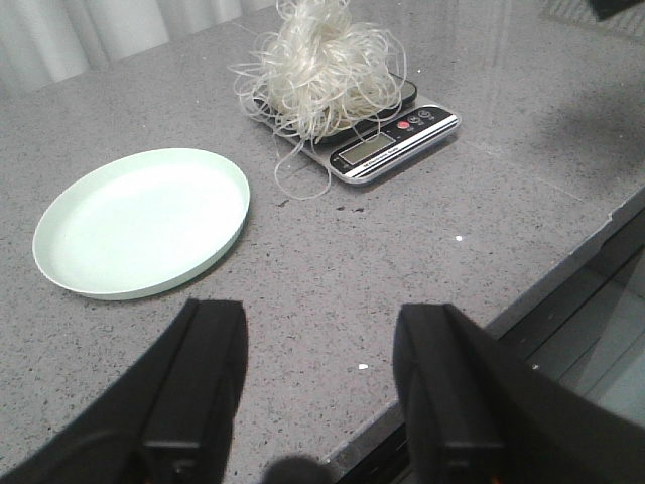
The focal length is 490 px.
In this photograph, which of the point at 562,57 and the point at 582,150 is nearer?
the point at 582,150

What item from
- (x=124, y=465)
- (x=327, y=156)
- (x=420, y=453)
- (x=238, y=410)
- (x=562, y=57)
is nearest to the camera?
(x=124, y=465)

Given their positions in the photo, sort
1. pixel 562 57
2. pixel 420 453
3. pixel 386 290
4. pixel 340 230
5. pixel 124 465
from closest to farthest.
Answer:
pixel 124 465
pixel 420 453
pixel 386 290
pixel 340 230
pixel 562 57

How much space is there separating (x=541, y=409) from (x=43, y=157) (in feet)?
1.95

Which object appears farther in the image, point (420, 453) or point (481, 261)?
point (481, 261)

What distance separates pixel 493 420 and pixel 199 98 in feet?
1.96

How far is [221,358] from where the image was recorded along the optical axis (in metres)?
0.09

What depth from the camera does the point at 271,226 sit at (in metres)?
0.43

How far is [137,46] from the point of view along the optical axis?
74.2cm

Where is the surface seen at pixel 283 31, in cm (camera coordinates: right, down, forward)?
(-3.7, -17.6, 46.6)

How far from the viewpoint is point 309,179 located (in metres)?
0.47

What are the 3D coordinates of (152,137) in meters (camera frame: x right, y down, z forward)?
(-0.192, -0.092, 0.559)

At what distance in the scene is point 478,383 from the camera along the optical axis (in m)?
0.09

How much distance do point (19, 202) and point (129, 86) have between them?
235 mm

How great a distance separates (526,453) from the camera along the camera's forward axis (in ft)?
0.23

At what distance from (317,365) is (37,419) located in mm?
183

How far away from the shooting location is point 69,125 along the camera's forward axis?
1.963ft

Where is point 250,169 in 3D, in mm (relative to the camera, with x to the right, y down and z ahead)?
(-73, -50, 494)

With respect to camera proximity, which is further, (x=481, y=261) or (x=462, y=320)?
(x=481, y=261)

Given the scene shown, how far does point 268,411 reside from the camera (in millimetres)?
308

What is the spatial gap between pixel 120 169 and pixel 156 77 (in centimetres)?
23.4

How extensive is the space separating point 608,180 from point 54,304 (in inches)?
18.46

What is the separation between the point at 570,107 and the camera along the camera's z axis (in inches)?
20.50
